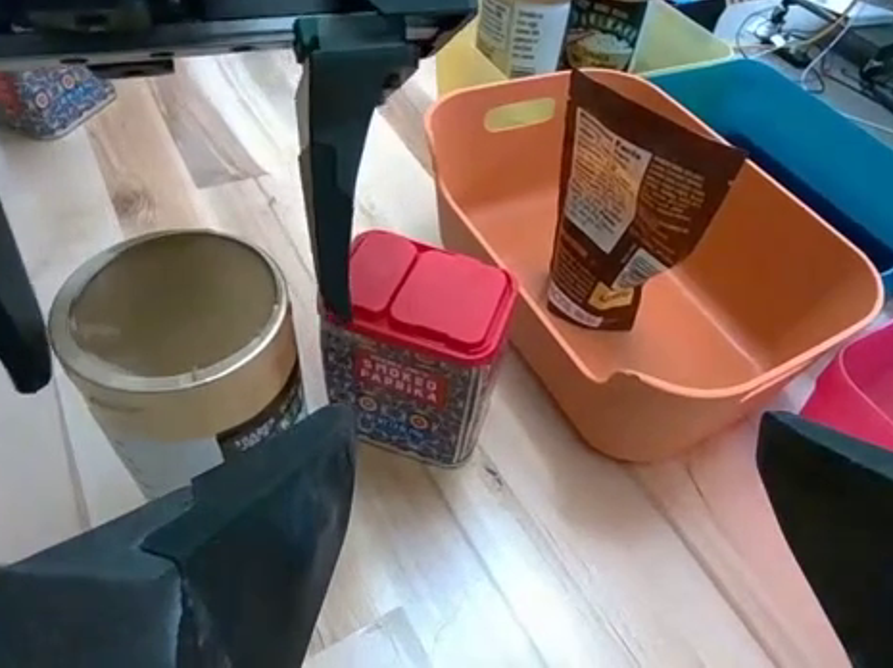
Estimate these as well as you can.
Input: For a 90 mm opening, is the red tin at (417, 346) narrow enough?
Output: Yes
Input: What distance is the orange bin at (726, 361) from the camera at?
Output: From the viewpoint of this photo, the orange bin at (726, 361) is 32.4 cm away.
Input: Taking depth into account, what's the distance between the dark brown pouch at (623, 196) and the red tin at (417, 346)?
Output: The straight-line distance between the dark brown pouch at (623, 196) and the red tin at (417, 346) is 12.1 cm.
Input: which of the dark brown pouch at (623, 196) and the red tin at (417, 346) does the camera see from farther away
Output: Given the dark brown pouch at (623, 196) and the red tin at (417, 346), the farther one from the lens is the dark brown pouch.
